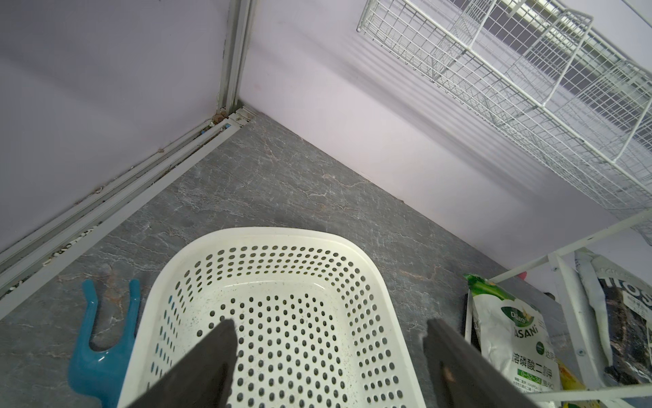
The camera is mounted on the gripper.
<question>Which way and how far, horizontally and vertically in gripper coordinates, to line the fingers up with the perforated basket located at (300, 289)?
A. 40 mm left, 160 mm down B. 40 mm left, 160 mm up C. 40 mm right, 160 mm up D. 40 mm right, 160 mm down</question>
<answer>A. 40 mm left, 160 mm down</answer>
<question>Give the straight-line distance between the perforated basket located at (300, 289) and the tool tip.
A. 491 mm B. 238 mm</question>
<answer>B. 238 mm</answer>
